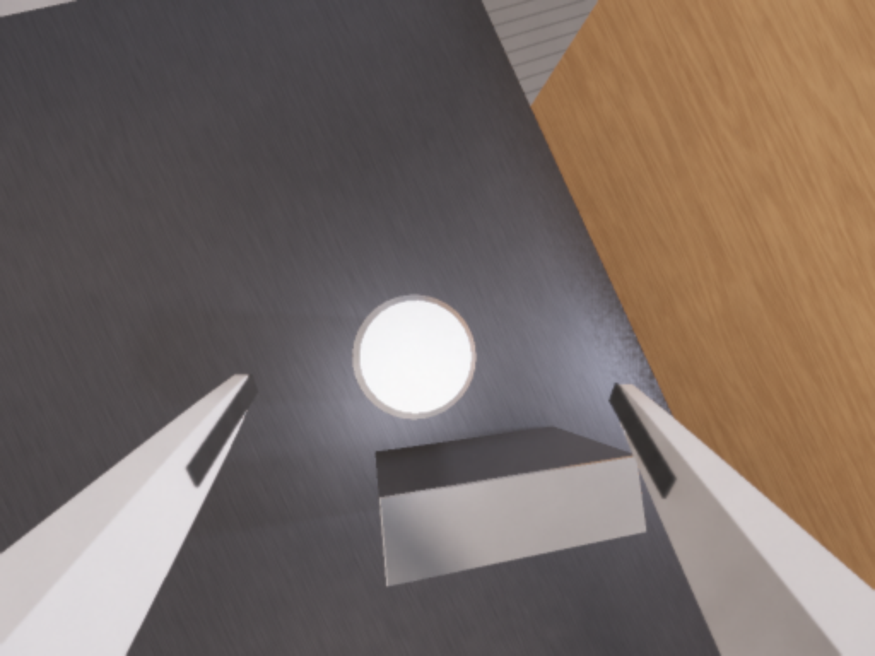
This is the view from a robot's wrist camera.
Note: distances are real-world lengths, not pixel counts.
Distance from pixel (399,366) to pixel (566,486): 12.3 centimetres
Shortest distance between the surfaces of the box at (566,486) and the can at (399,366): 4.0 centimetres
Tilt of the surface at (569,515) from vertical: 90 degrees
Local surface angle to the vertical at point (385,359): 90 degrees
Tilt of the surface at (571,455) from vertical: 0 degrees
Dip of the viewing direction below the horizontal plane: 78 degrees
